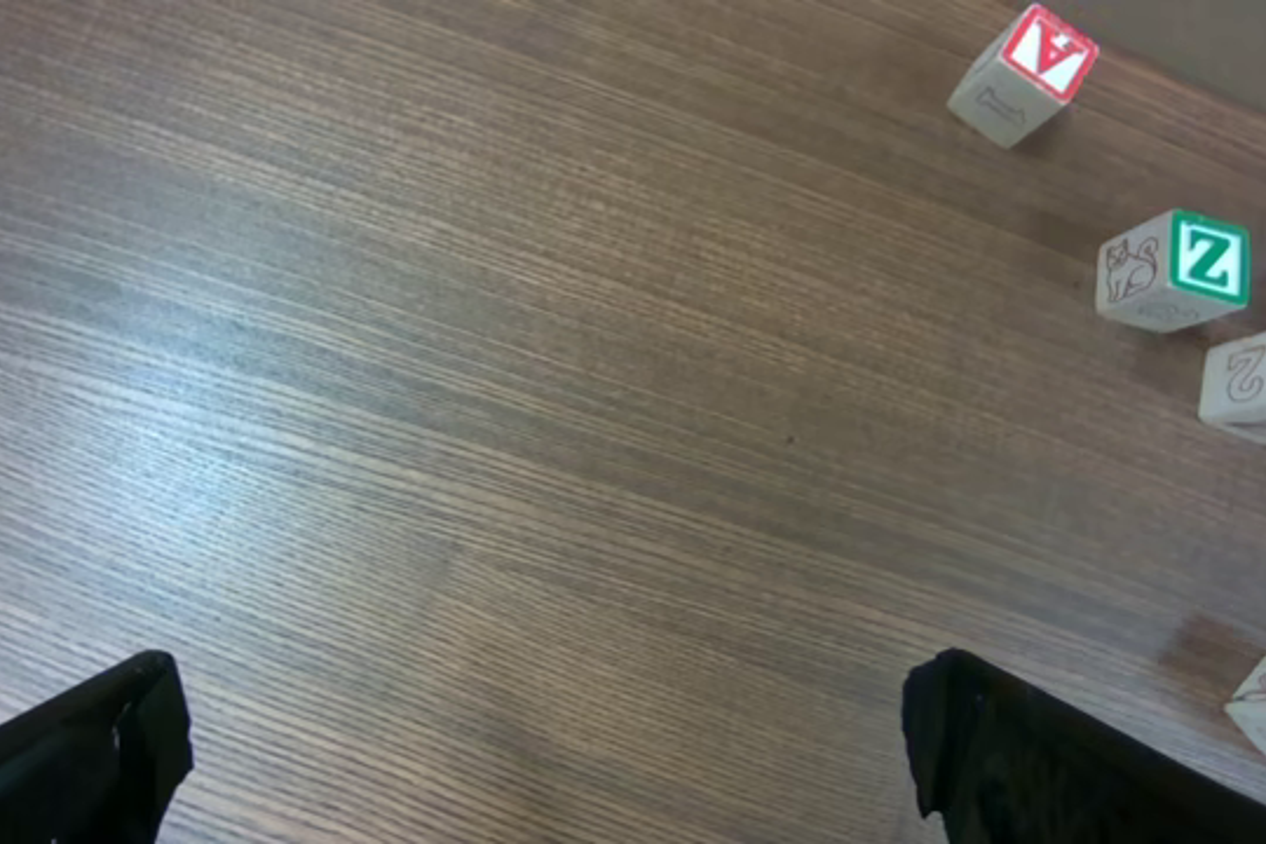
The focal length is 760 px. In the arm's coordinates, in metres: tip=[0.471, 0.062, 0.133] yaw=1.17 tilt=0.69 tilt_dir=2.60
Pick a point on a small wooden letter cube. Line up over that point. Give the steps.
Small wooden letter cube: at (1253, 399)
Spot straight below the gripper: (502, 635)
Error right in the image ≈ 0.257 m
Error up in the image ≈ 0.081 m
Image right, in the arm's axes = (cos(yaw), sin(yaw)) = (cos(1.17), sin(1.17)) = (0.390, 0.921)
Image up, in the arm's axes = (-sin(yaw), cos(yaw)) = (-0.921, 0.390)
Move = error right * image right + error up * image up = 0.257 * (0.390, 0.921) + 0.081 * (-0.921, 0.390) = (0.026, 0.268) m
Target = tip + move = (0.471, 0.062) + (0.026, 0.268) = (0.497, 0.330) m
Length of the move = sqrt(0.026^2 + 0.268^2) = 0.269 m
Lined up to begin with (within 0.02 m)? 0.269 >= 0.02, so no
